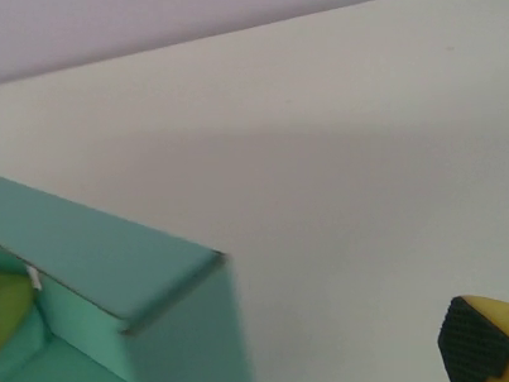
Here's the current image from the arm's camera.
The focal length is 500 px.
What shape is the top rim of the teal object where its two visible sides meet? A squared corner
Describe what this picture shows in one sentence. A blurry close-up of a pale surface, with part of a teal open container at the lower left and a black and yellow object at the right edge.
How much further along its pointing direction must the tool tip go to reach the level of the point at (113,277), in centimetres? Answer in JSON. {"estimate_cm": 5.6}
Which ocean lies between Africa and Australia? The Indian Ocean lies between Africa and Australia.
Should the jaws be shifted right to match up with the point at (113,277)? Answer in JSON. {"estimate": false}
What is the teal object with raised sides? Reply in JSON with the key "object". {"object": "open box or bin"}
